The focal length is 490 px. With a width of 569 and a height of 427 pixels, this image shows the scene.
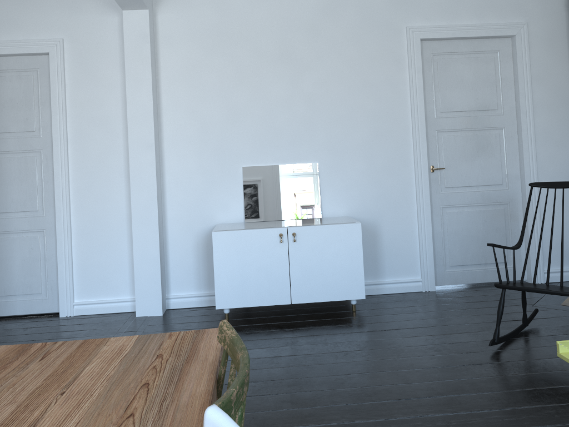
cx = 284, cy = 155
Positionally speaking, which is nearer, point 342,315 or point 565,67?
point 342,315

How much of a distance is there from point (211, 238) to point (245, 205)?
43 centimetres

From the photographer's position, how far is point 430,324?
3608 millimetres

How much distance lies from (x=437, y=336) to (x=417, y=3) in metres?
2.97

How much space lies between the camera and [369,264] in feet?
14.8

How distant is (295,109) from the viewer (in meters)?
4.52

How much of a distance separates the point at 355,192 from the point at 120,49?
251cm

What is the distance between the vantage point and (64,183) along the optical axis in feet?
14.3

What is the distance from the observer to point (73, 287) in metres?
4.35

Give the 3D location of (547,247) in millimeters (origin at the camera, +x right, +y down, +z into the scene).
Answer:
(2488, 869, 4626)

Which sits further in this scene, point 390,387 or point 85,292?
point 85,292

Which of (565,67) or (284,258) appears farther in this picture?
(565,67)

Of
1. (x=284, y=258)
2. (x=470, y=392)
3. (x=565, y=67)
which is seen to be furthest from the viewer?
(x=565, y=67)

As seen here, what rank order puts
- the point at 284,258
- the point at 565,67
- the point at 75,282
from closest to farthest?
the point at 284,258, the point at 75,282, the point at 565,67

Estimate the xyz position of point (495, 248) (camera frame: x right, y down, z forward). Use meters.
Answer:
(2.00, 0.89, 4.65)

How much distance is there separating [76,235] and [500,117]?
13.4 ft

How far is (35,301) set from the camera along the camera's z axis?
4.38 metres

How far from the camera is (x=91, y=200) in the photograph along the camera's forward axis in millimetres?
4385

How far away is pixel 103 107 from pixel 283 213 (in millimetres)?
1892

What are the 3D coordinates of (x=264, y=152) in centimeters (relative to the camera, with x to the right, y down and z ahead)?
(-19, -2, 449)

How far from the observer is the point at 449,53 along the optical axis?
184 inches

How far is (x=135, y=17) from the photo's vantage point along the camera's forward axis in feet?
14.0

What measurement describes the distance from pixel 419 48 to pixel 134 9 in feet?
8.53
